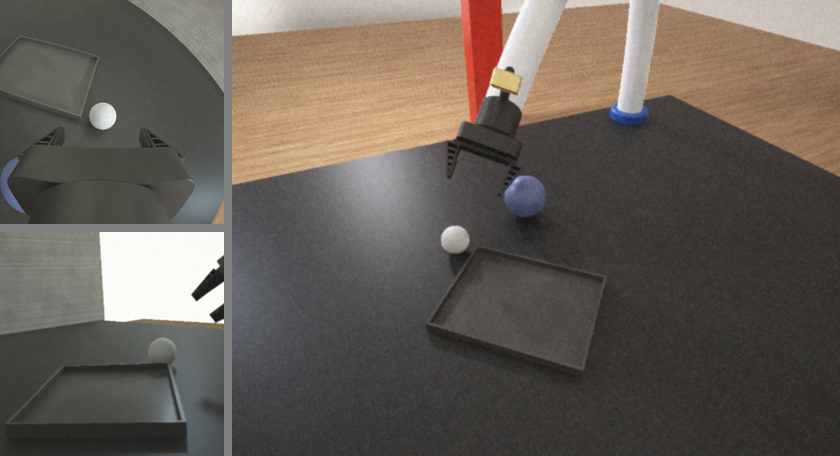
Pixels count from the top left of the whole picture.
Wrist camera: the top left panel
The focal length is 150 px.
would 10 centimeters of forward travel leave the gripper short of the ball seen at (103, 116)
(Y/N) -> N.
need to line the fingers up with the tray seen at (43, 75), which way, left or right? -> Left.
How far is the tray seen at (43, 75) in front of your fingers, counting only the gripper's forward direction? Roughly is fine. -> 13 centimeters.
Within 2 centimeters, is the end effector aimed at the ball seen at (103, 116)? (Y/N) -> Y.
